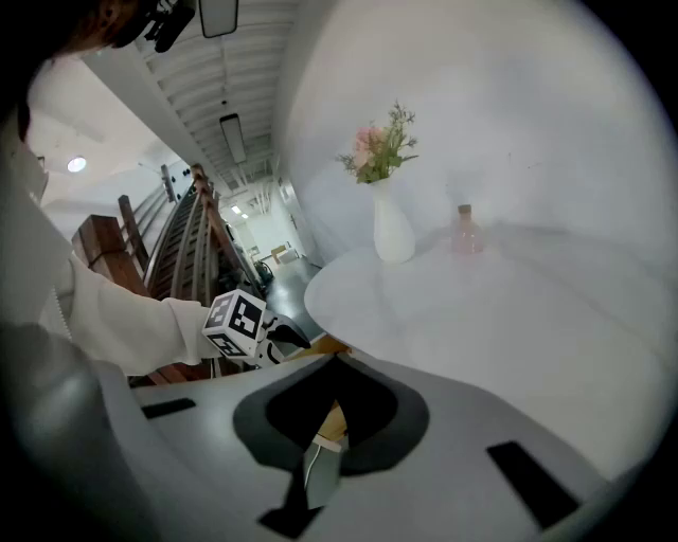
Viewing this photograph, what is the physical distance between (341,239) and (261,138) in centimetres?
239.7

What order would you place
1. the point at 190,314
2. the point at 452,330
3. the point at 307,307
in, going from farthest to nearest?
the point at 307,307 > the point at 190,314 > the point at 452,330

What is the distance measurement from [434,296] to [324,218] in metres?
1.683

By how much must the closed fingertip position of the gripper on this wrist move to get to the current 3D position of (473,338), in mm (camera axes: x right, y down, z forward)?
(169, 24, 43)

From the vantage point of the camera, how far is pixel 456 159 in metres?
0.412

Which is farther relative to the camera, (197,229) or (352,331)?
(197,229)

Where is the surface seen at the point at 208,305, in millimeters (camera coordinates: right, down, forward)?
(-1077, 266, 1109)

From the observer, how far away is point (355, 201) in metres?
1.103

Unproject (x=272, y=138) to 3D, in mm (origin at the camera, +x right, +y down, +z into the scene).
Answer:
(-1077, -2259, 2087)

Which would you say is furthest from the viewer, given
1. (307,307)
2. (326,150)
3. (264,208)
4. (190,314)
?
(264,208)

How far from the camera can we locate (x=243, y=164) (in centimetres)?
236.5

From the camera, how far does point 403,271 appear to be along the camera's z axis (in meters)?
0.346

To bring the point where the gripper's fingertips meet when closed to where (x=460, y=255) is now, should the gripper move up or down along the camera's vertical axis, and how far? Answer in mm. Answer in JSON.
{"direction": "up", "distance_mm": 94}

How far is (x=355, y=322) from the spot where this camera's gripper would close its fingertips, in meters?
0.158

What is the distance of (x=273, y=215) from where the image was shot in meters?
3.763

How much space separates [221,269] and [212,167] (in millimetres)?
2006

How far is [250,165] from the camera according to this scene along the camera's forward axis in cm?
267.2

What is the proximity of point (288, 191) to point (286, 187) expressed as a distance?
0.327 feet

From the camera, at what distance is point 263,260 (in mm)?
3802

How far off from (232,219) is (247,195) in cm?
70.9

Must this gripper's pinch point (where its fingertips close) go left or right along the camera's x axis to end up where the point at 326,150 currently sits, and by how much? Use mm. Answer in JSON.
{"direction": "left", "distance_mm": 77}

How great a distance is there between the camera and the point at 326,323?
280 mm

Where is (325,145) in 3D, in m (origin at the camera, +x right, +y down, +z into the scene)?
(-0.091, -0.997, 1.048)

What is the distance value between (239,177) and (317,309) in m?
4.025

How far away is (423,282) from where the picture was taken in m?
0.284

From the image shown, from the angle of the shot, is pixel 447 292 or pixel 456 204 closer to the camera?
pixel 447 292

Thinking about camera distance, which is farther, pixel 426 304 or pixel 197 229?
pixel 197 229
